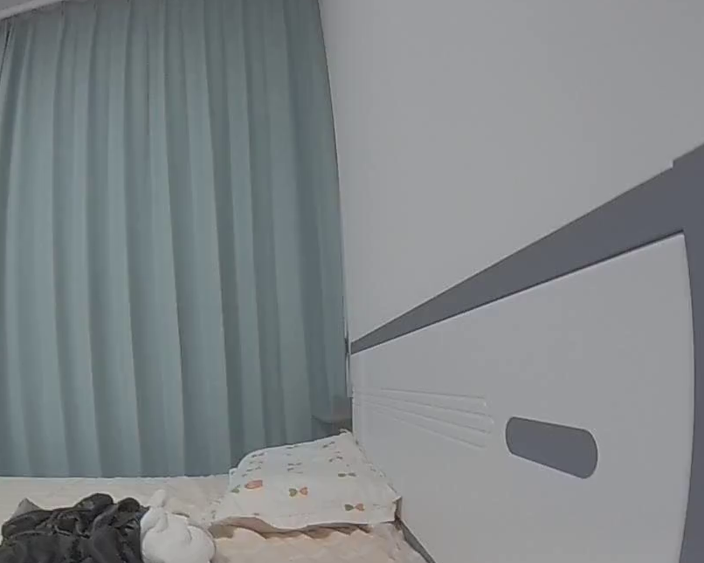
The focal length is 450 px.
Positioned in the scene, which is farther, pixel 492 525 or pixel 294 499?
pixel 294 499

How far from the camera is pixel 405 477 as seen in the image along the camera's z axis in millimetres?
859

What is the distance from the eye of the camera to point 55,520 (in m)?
0.61

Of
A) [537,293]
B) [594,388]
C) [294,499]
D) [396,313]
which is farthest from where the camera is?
[396,313]

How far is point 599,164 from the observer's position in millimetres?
354

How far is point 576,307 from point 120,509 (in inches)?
29.71

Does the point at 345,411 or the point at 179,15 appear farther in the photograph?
the point at 179,15

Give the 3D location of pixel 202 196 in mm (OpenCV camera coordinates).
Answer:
(-652, -400, 2006)

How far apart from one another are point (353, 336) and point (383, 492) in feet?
2.77

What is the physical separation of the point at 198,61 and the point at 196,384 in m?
1.58

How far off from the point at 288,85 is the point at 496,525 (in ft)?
7.05

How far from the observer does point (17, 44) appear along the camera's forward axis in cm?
206.6

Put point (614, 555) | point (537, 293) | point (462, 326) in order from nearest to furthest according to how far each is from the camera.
point (614, 555) < point (537, 293) < point (462, 326)

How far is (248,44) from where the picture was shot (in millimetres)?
2212

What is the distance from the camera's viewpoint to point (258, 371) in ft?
6.23

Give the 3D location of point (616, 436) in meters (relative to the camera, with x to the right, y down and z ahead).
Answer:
(0.202, 0.102, 0.312)

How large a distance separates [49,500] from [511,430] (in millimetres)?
1280

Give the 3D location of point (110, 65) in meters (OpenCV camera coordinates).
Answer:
(-1.145, -1.177, 2.095)

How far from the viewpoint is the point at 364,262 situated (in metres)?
1.47

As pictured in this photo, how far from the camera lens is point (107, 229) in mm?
1907

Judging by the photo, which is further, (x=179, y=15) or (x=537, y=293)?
(x=179, y=15)

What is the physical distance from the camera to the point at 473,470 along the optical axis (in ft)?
1.82

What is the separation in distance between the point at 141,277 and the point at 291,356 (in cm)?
75.4
